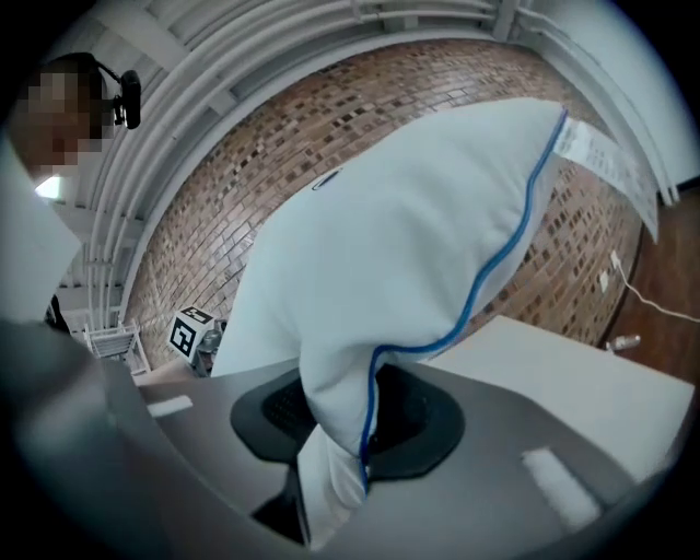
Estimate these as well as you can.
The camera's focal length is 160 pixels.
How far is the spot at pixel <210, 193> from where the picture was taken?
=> Around 70.6 centimeters.
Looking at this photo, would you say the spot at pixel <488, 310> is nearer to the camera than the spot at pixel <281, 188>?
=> Yes.
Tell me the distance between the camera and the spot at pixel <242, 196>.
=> Around 66.1 centimeters.
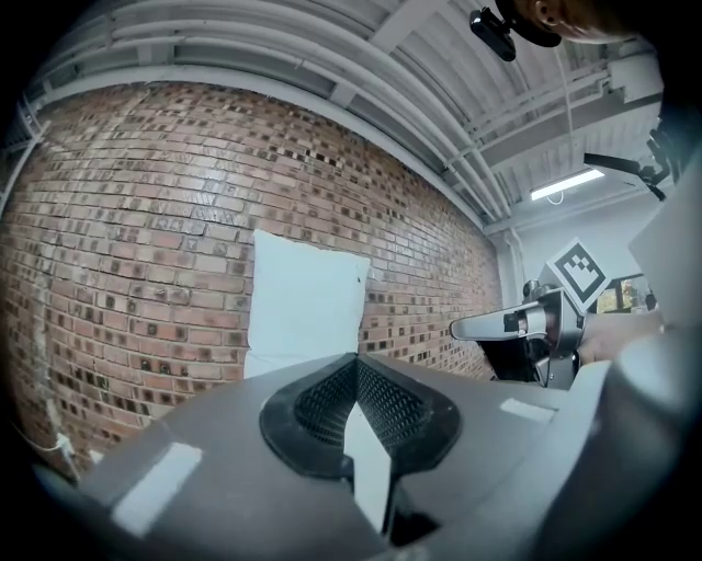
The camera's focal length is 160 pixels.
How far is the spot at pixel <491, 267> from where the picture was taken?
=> Around 223.6 centimeters.
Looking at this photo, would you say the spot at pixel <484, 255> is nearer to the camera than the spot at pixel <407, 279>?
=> No.
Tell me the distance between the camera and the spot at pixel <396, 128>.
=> Around 120.9 centimeters.
